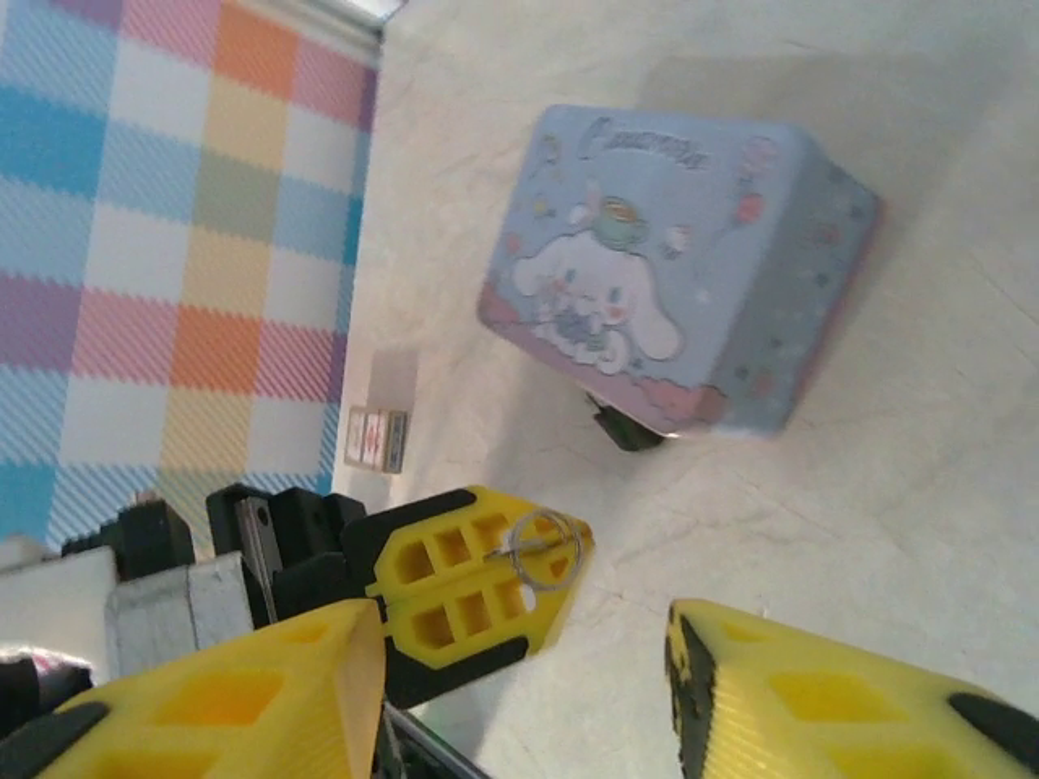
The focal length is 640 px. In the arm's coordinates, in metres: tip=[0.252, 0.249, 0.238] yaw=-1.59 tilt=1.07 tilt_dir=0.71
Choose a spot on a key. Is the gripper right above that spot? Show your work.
Key: at (521, 552)
Spot straight below the gripper: (1001, 580)
Error right in the image ~ -0.066 m
Error up in the image ~ 0.012 m
Image right, in the arm's axes = (cos(yaw), sin(yaw)) = (cos(-1.59), sin(-1.59)) = (-0.019, -1.000)
Image up, in the arm's axes = (-sin(yaw), cos(yaw)) = (1.000, -0.019)
Move = error right * image right + error up * image up = -0.066 * (-0.019, -1.000) + 0.012 * (1.000, -0.019) = (0.013, 0.066) m
New position = tip + move = (0.252, 0.249) + (0.013, 0.066) = (0.265, 0.315) m
Distance to move = sqrt(0.013**2 + 0.066**2) = 0.067 m
Lined up (within 0.02 m)? 0.067 >= 0.02, so no
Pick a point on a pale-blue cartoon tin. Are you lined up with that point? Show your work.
Pale-blue cartoon tin: at (672, 268)
Spot straight below the gripper: (1001, 580)
Error right in the image ~ -0.074 m
Error up in the image ~ 0.129 m
Image right, in the arm's axes = (cos(yaw), sin(yaw)) = (cos(-1.59), sin(-1.59)) = (-0.019, -1.000)
Image up, in the arm's axes = (-sin(yaw), cos(yaw)) = (1.000, -0.019)
Move = error right * image right + error up * image up = -0.074 * (-0.019, -1.000) + 0.129 * (1.000, -0.019) = (0.130, 0.072) m
New position = tip + move = (0.252, 0.249) + (0.130, 0.072) = (0.382, 0.321) m
Distance to move = sqrt(0.130**2 + 0.072**2) = 0.149 m
Lined up (within 0.02 m)? 0.149 >= 0.02, so no
